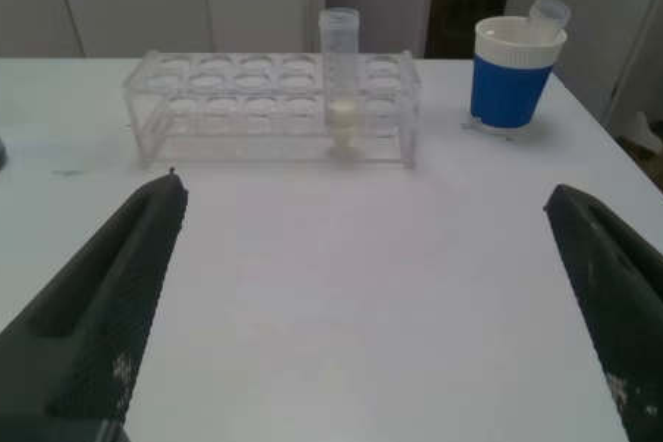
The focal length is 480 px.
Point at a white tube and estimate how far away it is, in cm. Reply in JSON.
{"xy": [341, 66], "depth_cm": 37.2}
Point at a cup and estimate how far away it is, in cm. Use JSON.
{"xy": [515, 72], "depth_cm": 41.1}
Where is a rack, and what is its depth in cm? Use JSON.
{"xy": [244, 94], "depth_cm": 38.8}
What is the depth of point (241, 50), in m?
1.285
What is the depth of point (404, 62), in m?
0.413
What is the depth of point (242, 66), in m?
0.422
